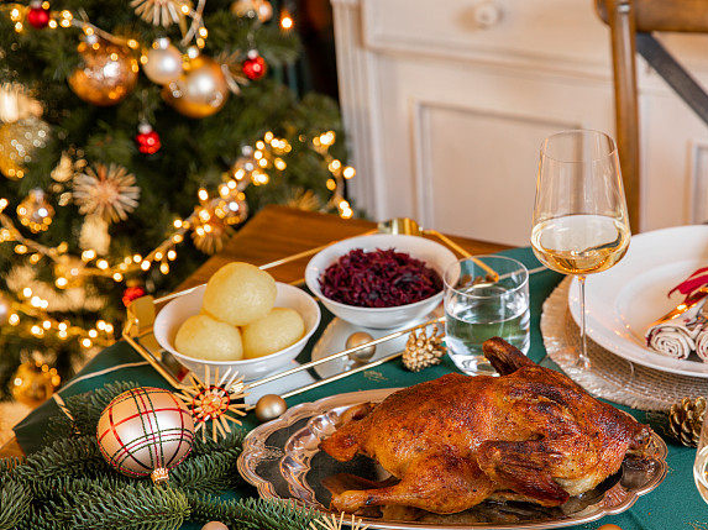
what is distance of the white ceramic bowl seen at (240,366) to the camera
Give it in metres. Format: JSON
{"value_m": 1.4}
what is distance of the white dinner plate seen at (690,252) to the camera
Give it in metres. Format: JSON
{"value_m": 1.6}
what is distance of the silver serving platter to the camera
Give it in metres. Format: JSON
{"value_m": 1.3}
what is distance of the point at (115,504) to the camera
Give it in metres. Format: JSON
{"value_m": 1.2}
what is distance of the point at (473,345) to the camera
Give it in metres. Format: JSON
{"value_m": 1.4}
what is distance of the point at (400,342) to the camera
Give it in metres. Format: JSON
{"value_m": 1.5}
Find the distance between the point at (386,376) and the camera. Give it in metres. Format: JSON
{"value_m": 1.5}
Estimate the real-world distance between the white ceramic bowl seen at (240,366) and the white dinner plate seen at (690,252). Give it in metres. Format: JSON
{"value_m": 0.5}
